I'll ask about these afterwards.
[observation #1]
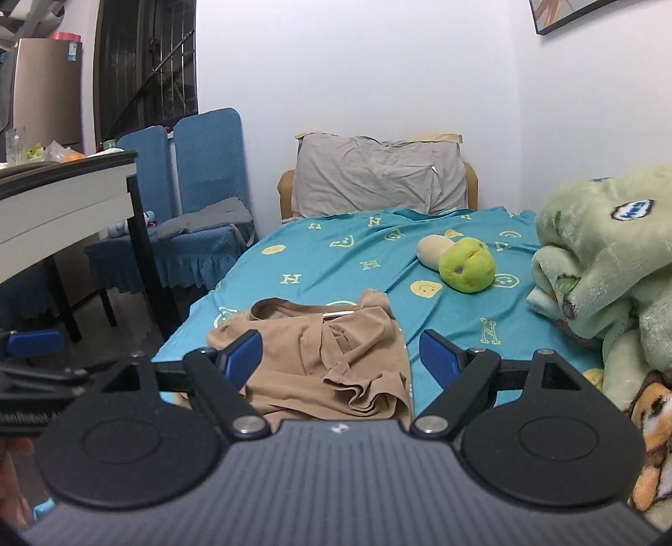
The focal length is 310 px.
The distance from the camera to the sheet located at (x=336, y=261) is 731 millimetres.
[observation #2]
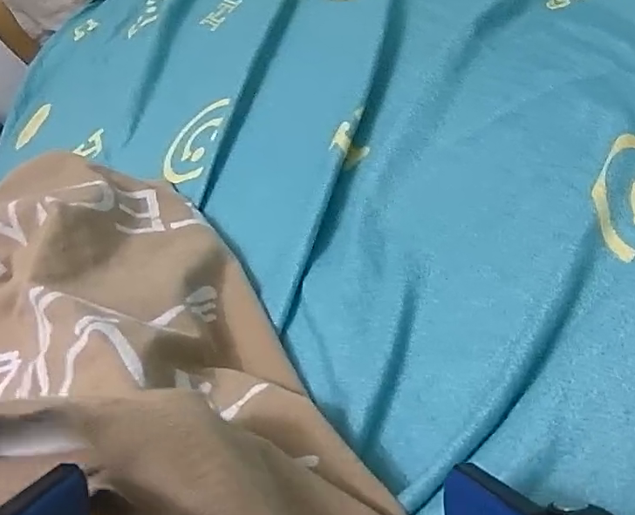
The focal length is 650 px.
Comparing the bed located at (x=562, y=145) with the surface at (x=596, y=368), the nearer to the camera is the surface at (x=596, y=368).
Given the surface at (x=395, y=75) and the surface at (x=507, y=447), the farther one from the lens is the surface at (x=395, y=75).
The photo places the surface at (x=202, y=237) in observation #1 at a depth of 1080 millimetres.
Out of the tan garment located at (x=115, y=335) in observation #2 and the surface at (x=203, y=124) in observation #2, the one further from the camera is the surface at (x=203, y=124) in observation #2.
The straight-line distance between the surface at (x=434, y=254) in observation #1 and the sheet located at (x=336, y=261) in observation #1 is 227 millimetres.
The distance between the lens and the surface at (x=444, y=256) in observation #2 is 263 millimetres.
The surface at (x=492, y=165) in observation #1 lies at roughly 1262 millimetres from the camera.
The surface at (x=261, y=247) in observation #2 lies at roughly 331 millimetres from the camera.
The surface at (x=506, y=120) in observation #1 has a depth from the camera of 1184 millimetres.
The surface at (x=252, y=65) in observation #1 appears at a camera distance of 1220 millimetres.
